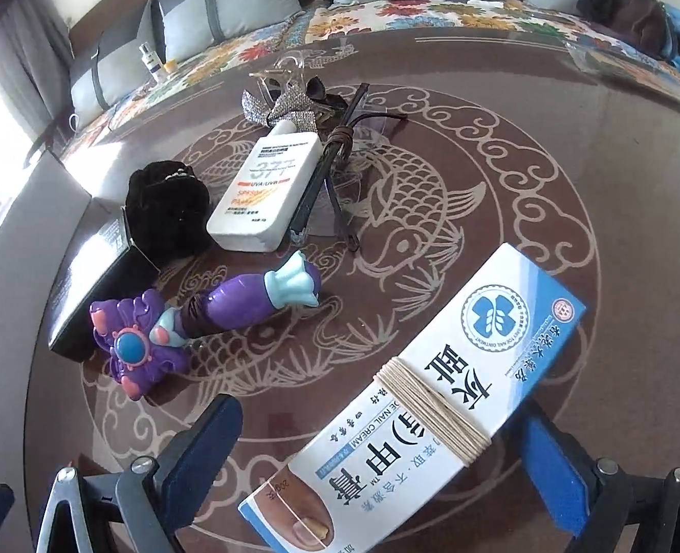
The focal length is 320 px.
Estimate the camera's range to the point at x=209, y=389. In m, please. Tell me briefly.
The point at x=209, y=389 is at a depth of 0.136 metres.
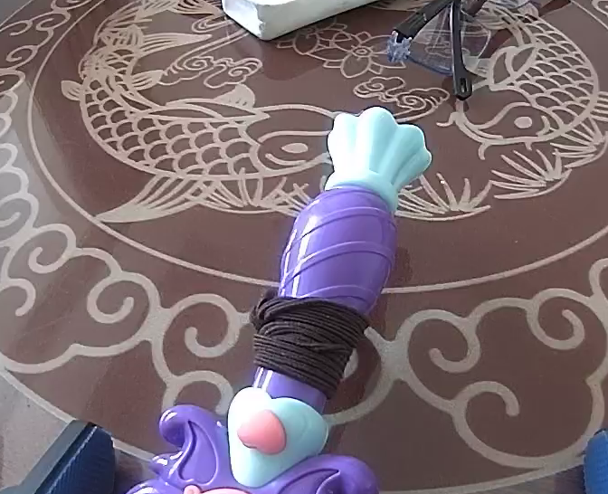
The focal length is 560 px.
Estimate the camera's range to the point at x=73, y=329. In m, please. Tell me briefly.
The point at x=73, y=329 is at a depth of 0.134 metres.
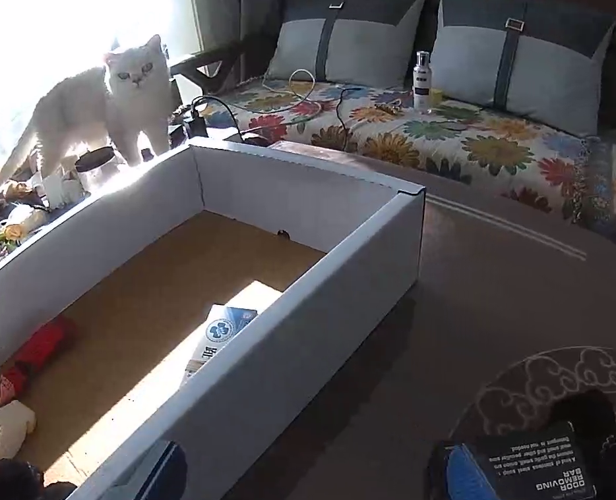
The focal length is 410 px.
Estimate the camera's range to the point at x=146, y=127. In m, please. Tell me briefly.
The point at x=146, y=127 is at a depth of 0.779 metres.
